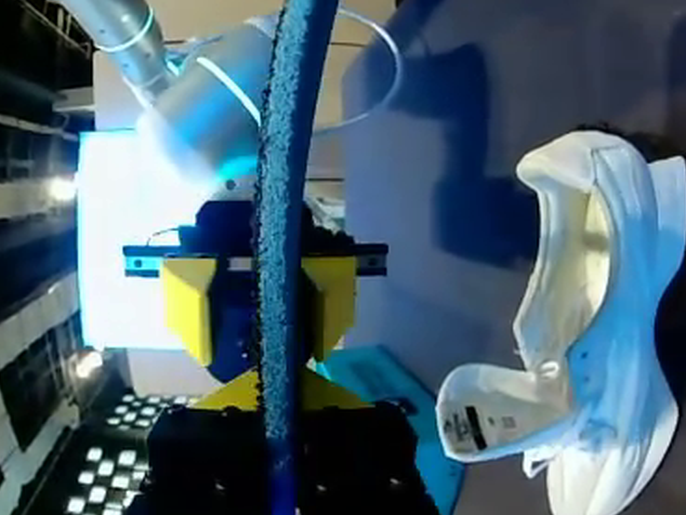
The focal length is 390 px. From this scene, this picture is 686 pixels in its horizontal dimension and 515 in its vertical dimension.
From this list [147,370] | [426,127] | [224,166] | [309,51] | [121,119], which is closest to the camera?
[309,51]

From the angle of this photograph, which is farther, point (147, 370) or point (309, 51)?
point (147, 370)

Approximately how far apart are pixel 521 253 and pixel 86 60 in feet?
28.920

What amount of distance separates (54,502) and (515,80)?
8395 millimetres

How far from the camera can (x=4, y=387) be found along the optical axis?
459.5 cm

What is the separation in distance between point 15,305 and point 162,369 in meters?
5.248

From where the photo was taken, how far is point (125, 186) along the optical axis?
157.6 centimetres

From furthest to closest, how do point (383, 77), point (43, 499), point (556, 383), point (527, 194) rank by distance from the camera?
point (43, 499) > point (383, 77) > point (527, 194) > point (556, 383)

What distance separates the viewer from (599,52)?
0.240m

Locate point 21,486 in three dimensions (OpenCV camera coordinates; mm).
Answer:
(-5201, 4228, 4178)

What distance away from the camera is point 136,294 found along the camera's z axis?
5.273ft

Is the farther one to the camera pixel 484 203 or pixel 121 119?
pixel 121 119

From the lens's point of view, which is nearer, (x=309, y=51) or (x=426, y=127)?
(x=309, y=51)

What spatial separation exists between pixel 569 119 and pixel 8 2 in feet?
25.486

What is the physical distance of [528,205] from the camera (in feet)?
1.202

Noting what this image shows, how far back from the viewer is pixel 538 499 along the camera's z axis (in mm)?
315

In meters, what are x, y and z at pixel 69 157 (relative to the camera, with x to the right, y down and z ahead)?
(-5.396, -1.920, 6.258)

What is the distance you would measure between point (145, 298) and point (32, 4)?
707.6 cm

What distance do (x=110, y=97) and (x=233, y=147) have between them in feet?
6.499

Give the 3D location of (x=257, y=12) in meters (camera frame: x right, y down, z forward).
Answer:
(-0.453, -1.406, 1.902)

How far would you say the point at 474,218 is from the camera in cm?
46.8

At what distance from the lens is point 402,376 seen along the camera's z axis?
64.8 cm

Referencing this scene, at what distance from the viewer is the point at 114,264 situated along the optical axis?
5.146 ft
